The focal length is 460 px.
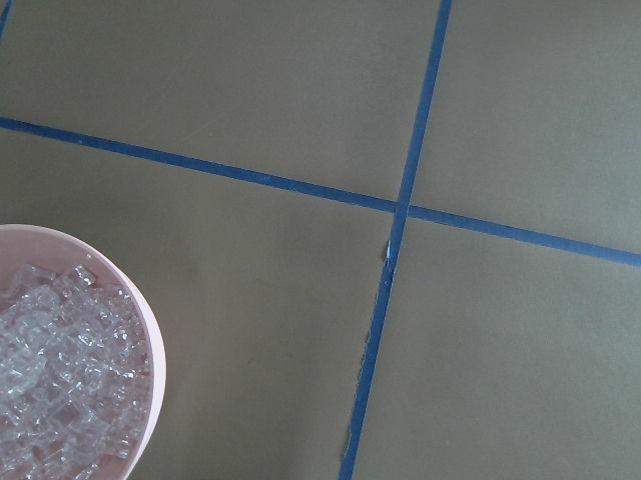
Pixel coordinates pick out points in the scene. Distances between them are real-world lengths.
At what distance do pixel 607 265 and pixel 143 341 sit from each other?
37.2 cm

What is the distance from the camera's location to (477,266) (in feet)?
1.25

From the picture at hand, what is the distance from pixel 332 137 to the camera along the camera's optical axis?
15.97 inches

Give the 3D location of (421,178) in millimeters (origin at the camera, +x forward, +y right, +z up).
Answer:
(397, 85, 52)

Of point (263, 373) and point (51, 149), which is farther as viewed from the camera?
point (51, 149)

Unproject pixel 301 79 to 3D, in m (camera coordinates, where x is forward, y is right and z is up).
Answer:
(0.417, -0.018, 0.143)

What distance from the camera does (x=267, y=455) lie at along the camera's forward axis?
0.36m

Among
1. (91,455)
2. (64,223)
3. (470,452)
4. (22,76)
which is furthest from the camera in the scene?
(22,76)

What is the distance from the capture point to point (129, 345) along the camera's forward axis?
13.33 inches

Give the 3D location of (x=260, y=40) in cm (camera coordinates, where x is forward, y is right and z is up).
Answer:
(42.5, -5.6, 18.2)

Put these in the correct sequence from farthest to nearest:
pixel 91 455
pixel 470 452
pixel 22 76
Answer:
1. pixel 22 76
2. pixel 470 452
3. pixel 91 455

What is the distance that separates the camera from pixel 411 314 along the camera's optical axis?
376mm

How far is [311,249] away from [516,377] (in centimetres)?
19.2

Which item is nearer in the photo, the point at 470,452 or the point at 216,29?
the point at 470,452

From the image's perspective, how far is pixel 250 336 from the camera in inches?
14.81

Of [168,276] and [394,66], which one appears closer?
[168,276]

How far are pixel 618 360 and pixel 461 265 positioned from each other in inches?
5.61

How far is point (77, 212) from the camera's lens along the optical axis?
1.310 feet

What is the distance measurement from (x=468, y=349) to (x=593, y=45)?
29.6 centimetres

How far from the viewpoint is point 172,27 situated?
16.92 inches

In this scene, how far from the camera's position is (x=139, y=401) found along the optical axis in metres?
0.33

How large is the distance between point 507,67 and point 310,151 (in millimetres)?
192

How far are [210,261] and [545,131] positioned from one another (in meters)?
0.31
